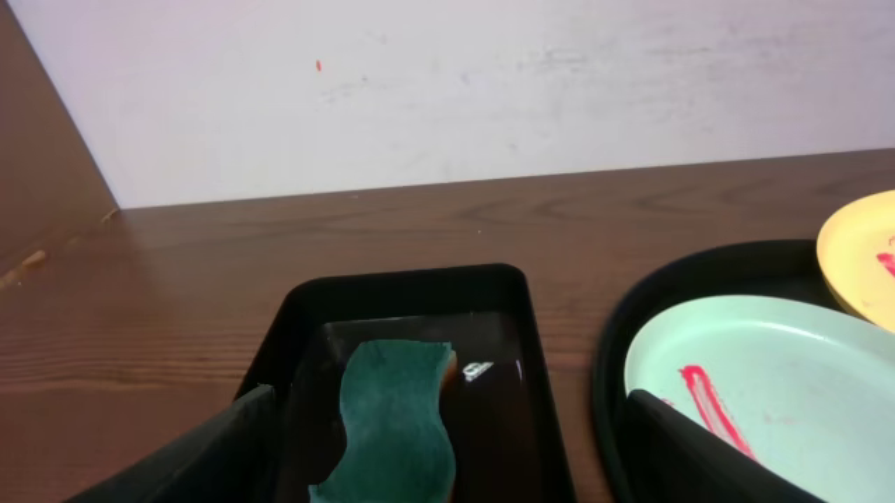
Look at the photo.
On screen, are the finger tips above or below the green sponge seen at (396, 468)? The finger tips appear above the green sponge seen at (396, 468) in the photo.
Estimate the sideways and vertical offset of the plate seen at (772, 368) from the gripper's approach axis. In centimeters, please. Move 20.7 centimeters to the right and 12.2 centimeters down.
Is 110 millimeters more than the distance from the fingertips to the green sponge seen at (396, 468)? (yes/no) no
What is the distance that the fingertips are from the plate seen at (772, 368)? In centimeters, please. 28.6 centimeters, roughly.
